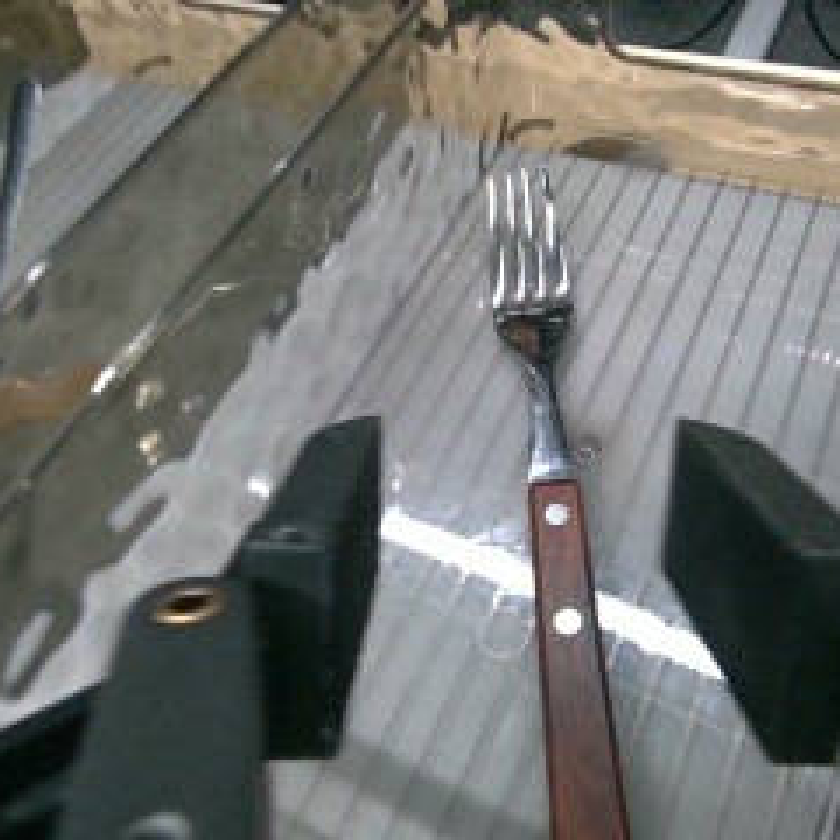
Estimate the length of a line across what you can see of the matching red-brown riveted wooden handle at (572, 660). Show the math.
Actual size ≈ 1.3 cm
Edge pixels: (539, 663), (602, 659)
Size in pixels = √((602 − 539)² + (663 − 659)²) = 63 px
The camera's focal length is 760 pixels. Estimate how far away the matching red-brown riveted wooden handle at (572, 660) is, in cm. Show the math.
Depth = focal length × actual size ÷ size in pixels = 760 × 1.3 ÷ 63 = 15.7 cm
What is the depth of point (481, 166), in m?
0.267
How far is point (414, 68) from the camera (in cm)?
21.1
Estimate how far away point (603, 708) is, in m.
0.156
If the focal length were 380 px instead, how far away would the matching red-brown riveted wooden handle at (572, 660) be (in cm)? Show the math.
Depth = focal length × actual size ÷ size in pixels = 380 × 1.3 ÷ 63 = 7.8 cm
